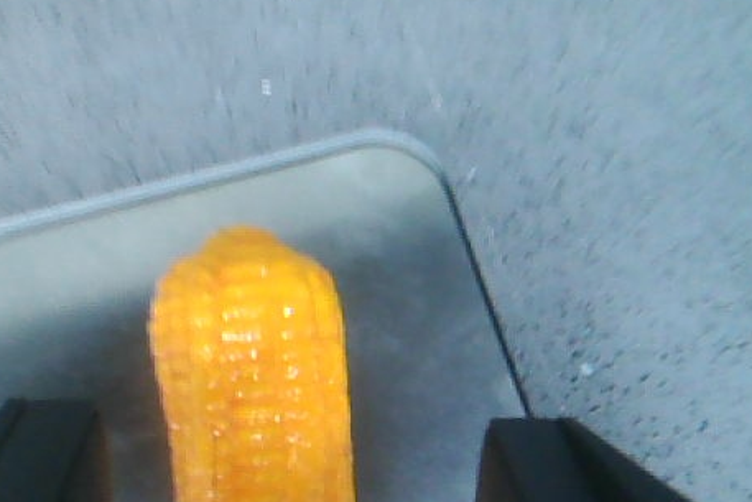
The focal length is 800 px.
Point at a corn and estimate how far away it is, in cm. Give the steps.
Position in the image: (249, 333)
Opposite edges: (174, 479), (351, 466)
Span in the image = √((351 - 174)² + (479 - 466)²) = 177 px
Real span ≈ 3.6 cm
Depth = focal length × real span / span in the image = 800 × 3.6 / 177 = 16.3 cm
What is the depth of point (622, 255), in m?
0.26
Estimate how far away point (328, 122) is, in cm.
25.9
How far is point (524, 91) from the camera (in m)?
0.27
